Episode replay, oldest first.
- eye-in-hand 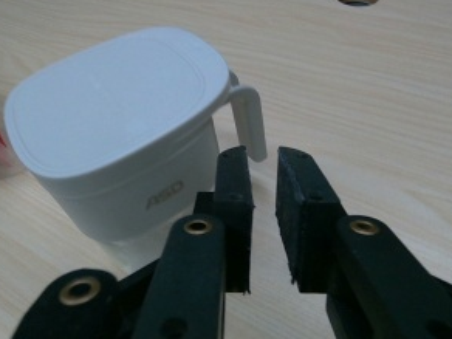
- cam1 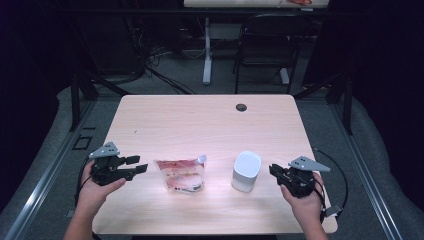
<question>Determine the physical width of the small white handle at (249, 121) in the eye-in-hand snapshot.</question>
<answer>1.6 centimetres</answer>
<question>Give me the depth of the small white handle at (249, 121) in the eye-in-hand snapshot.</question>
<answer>19.2 centimetres</answer>
